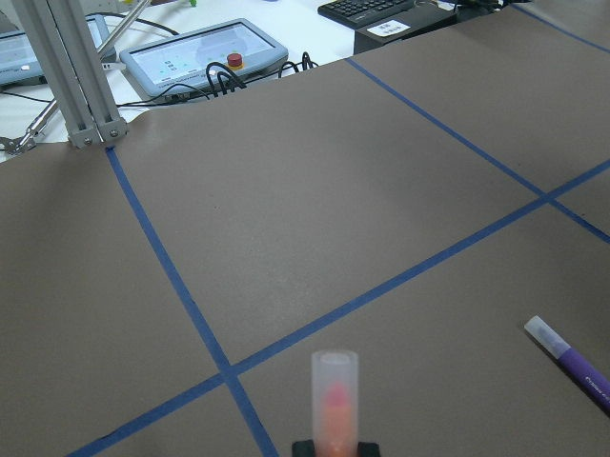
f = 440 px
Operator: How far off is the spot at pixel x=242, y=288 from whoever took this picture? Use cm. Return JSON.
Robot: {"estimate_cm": 42.3}
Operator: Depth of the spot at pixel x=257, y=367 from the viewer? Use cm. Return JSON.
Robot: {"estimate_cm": 36.7}
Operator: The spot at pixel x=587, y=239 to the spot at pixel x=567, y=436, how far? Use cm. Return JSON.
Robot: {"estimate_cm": 21.9}
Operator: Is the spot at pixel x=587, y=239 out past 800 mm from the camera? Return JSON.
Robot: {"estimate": false}
